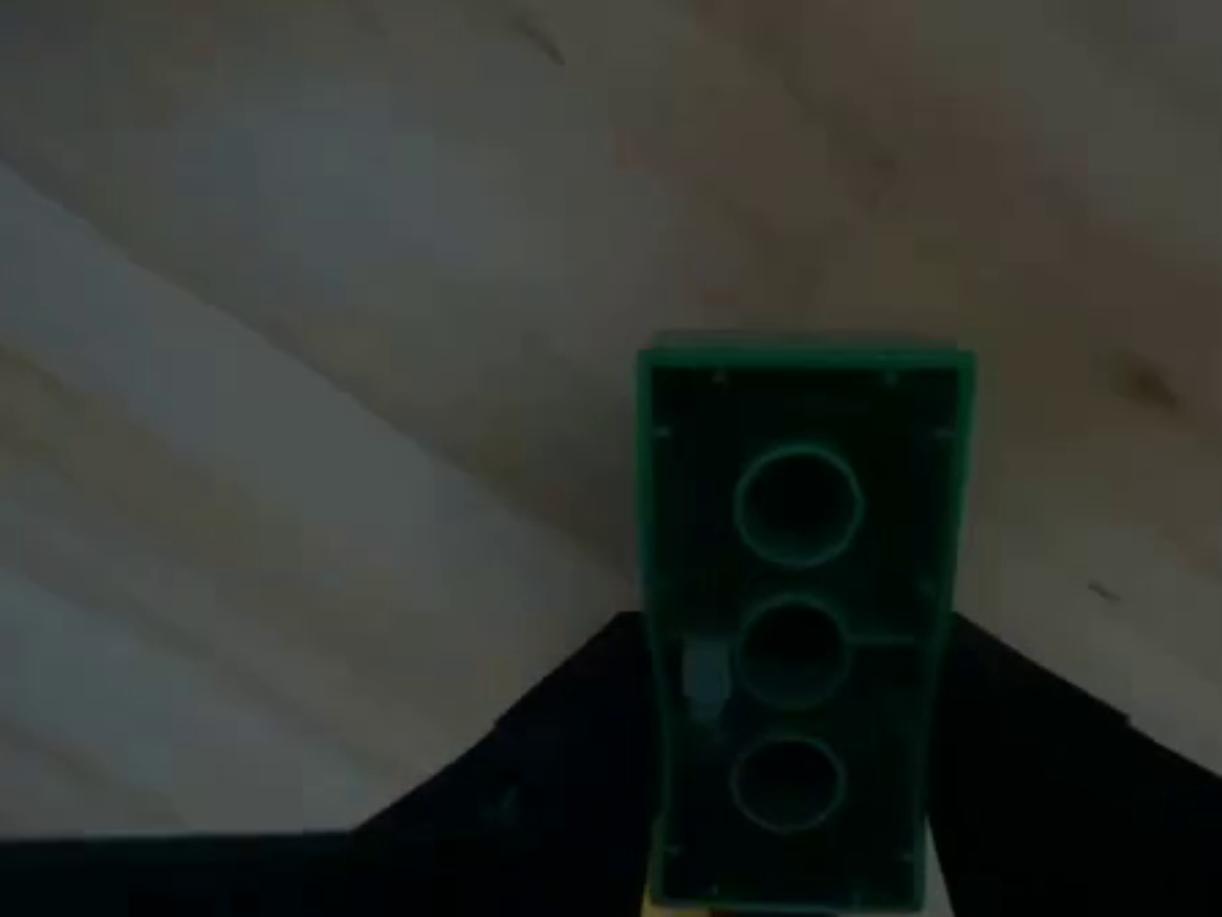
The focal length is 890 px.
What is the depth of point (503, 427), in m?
0.128
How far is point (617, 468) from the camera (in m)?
0.129
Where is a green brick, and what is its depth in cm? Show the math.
Location: (800, 476)
Edges: (651, 623), (946, 631)
Size in the image = √((946 - 651)² + (631 - 623)²) = 295 px
Physical size ≈ 3.0 cm
Depth = focal length × physical size / size in the image = 890 × 3.0 / 295 = 9.1 cm
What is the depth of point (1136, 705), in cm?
13.3
